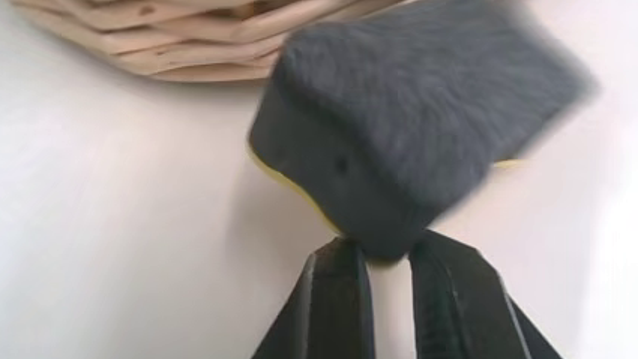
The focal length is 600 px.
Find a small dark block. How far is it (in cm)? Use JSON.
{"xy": [418, 117], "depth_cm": 8.4}
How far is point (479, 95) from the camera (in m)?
0.091
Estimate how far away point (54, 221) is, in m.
0.146
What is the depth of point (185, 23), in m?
0.123
